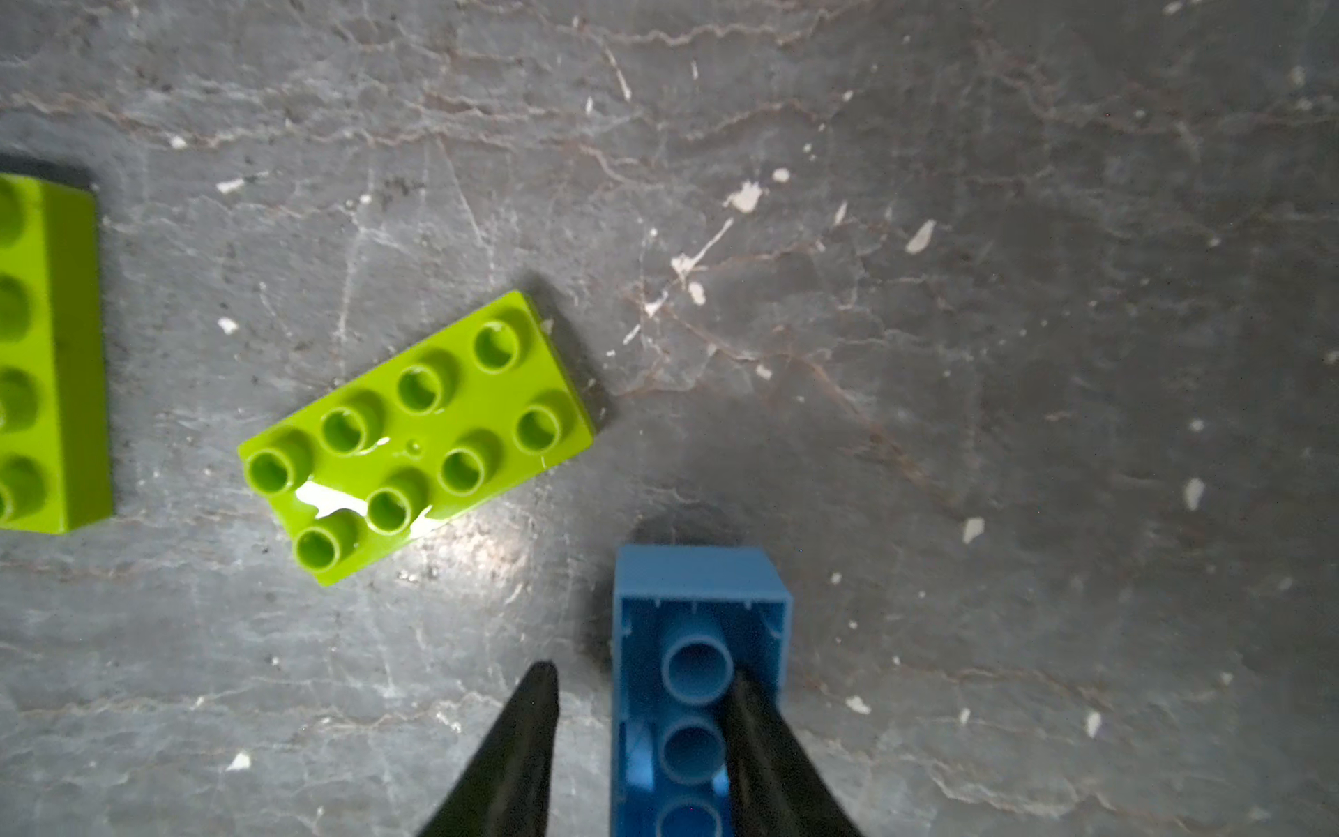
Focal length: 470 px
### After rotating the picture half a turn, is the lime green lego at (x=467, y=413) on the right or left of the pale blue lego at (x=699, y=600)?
right

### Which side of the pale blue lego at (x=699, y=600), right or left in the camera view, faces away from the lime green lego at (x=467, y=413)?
right

